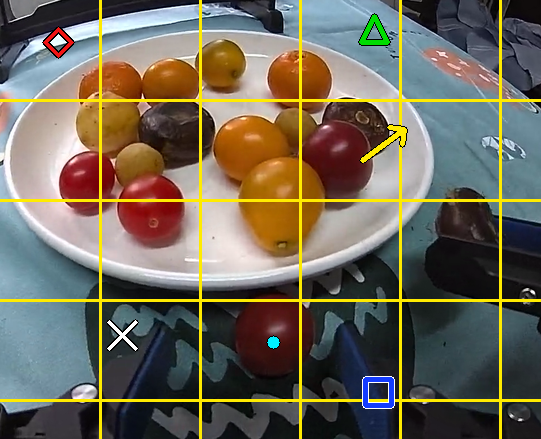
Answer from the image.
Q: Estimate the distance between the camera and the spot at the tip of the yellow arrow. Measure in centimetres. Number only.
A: 20.8
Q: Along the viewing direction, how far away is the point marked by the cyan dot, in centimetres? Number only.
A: 11.5
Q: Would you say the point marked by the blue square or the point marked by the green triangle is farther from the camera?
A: point marked by the green triangle
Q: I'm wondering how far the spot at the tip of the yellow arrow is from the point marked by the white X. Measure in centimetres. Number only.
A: 19.7
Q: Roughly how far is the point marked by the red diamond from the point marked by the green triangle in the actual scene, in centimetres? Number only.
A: 41.7
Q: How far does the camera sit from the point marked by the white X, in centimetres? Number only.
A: 12.1
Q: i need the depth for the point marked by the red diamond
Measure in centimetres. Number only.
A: 34.3
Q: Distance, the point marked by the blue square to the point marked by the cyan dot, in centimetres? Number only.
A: 4.6
